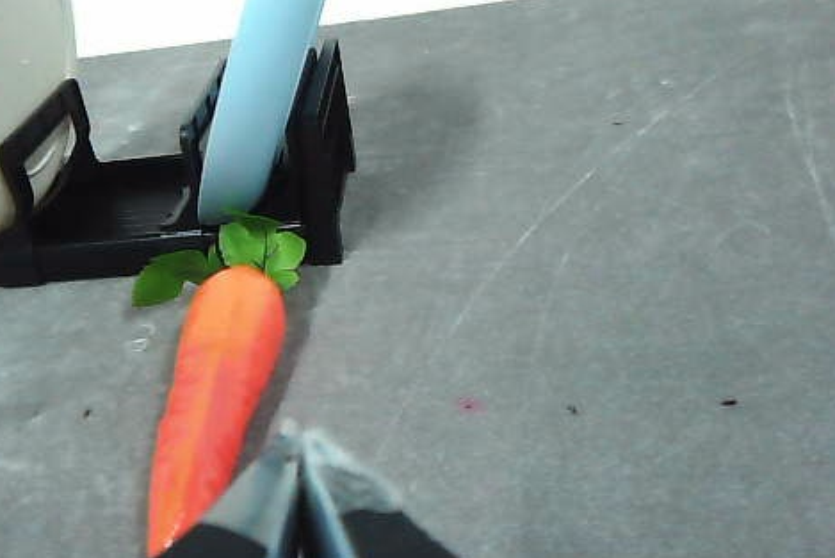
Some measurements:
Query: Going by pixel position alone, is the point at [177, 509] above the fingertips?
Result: no
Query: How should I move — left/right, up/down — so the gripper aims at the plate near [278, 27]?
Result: left: 0.4 in, up: 2.2 in
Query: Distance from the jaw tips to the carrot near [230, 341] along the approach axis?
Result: 6.6 in
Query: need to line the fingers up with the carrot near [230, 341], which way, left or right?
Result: left
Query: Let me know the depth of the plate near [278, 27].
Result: 12.7 in
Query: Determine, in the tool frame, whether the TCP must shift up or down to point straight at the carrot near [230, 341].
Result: down
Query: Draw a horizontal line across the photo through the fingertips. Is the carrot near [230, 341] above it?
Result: yes
